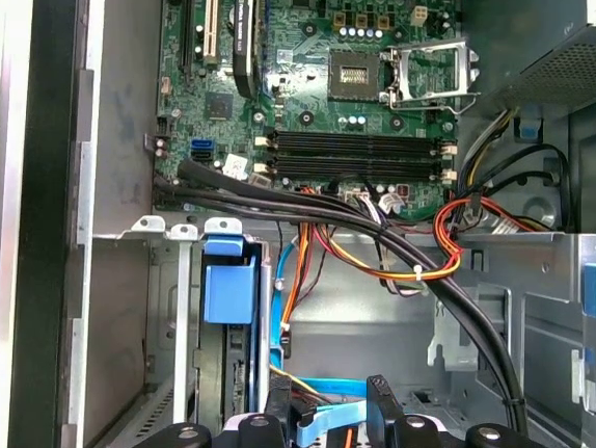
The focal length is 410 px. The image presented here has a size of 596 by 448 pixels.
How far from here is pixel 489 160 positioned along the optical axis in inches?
13.64

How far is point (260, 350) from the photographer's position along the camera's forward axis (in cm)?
20.0

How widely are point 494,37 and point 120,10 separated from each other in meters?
0.256

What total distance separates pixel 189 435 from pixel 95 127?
138mm

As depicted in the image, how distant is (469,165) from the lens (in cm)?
33.0

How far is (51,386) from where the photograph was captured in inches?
6.66

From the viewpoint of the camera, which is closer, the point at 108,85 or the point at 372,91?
the point at 108,85

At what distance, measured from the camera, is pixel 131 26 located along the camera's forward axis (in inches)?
10.83

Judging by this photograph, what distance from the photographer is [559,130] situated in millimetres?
352

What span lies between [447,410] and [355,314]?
0.340 feet

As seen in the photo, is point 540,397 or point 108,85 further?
point 108,85

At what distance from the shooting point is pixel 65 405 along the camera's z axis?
174mm

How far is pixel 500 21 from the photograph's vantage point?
28.4cm

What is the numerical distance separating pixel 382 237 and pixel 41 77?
0.673 feet

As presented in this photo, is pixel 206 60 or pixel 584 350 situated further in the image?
pixel 206 60

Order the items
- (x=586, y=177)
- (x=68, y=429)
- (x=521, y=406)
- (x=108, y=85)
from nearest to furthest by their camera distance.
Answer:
(x=68, y=429), (x=521, y=406), (x=108, y=85), (x=586, y=177)

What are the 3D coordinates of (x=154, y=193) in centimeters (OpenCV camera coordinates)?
(-11.3, -2.4, 32.6)

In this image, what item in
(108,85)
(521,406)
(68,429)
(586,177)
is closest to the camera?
(68,429)

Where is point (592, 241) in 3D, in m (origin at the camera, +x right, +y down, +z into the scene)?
(0.142, 0.008, 0.192)

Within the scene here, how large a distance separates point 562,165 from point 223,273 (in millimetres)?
305

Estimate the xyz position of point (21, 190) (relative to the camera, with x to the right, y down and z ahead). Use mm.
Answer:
(-117, -14, 175)

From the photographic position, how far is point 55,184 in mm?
173
